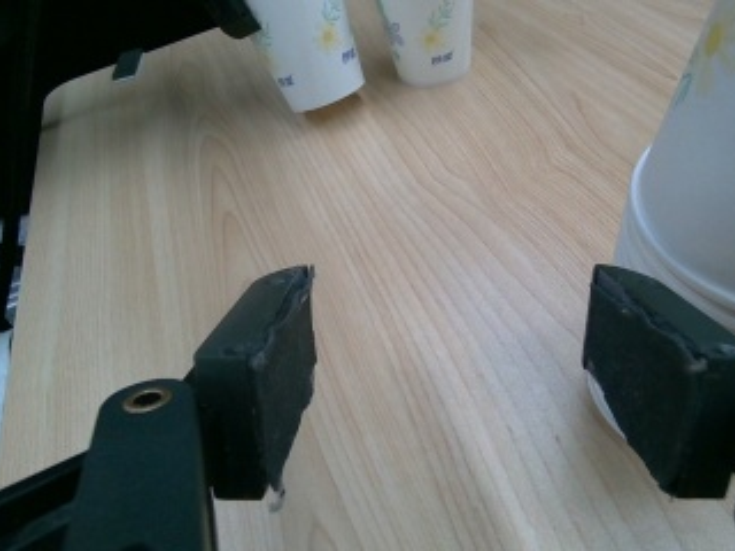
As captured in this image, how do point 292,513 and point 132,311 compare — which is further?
point 132,311

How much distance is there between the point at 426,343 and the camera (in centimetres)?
21.8

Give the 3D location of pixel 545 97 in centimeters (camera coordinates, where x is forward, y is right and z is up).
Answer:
(30.6, 11.2, 11.2)

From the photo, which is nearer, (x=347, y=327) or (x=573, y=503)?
(x=573, y=503)

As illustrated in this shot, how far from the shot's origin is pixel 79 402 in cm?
24.2

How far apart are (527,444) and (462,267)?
0.293ft

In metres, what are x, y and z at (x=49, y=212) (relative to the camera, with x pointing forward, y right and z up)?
(0.343, -0.206, 0.041)

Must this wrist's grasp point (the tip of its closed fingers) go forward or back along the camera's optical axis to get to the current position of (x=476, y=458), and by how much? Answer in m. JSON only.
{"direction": "forward", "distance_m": 0.072}

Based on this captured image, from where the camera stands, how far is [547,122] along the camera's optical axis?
29.1 centimetres

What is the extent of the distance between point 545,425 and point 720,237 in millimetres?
110

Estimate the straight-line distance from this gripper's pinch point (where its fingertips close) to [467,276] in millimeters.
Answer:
127

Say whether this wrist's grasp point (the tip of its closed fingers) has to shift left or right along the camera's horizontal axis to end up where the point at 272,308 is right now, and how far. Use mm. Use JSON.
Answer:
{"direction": "left", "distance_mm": 34}

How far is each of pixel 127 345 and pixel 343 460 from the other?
0.130 meters

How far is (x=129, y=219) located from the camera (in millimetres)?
320

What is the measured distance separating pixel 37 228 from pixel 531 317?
1.011 ft

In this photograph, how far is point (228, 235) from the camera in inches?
11.42

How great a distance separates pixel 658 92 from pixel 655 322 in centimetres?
27.4

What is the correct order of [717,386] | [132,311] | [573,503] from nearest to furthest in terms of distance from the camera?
[717,386] < [573,503] < [132,311]

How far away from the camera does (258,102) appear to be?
37.4 centimetres

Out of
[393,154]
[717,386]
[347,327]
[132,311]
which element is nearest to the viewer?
[717,386]

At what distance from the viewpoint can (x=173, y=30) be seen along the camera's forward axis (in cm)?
48.8

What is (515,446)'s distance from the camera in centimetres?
18.2

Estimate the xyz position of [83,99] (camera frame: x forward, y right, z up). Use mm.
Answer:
(434, -234, 146)

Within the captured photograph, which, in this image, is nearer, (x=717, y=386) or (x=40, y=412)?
(x=717, y=386)

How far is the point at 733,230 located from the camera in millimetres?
92

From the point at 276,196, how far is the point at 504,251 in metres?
0.140

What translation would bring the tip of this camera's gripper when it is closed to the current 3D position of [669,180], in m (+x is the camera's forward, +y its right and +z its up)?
(-0.006, 0.048, 0.028)
